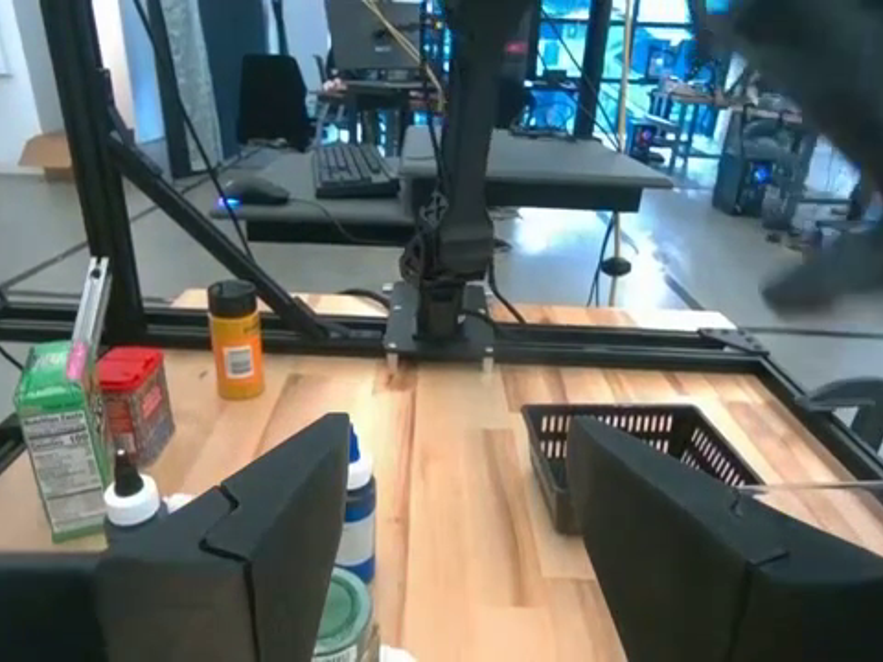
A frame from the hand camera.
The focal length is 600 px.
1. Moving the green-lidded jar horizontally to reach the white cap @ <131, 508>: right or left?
left
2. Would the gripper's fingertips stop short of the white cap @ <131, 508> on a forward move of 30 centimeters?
no
